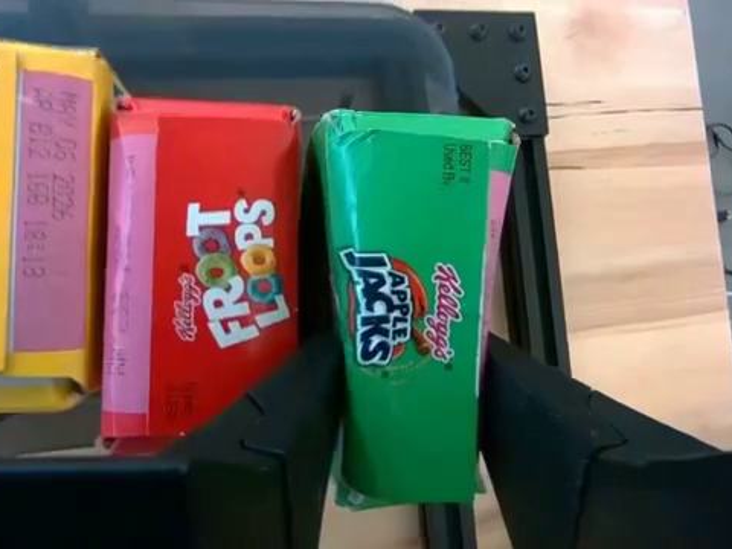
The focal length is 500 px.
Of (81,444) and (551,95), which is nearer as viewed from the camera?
(81,444)

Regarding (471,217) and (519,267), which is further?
(519,267)

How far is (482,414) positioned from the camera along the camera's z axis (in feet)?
0.305

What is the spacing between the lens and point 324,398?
0.081m

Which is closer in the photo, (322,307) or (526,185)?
(322,307)

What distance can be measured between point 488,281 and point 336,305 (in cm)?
2.7

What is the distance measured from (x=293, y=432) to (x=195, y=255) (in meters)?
0.046

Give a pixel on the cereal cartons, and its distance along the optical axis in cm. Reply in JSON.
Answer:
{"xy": [406, 305], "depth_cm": 8.4}

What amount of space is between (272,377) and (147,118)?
58 millimetres

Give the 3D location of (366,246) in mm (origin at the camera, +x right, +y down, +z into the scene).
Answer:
(0, -5, 84)

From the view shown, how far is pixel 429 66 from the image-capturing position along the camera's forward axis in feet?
0.739

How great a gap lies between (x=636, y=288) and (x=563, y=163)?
0.252 ft

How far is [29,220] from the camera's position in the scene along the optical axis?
9.3cm

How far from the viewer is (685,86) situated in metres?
0.275

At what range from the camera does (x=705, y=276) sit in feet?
0.887

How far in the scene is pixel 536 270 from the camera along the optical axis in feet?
0.766

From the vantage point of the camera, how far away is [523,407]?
77mm

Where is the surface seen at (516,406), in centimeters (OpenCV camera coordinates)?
(2.4, 2.1, 7.9)
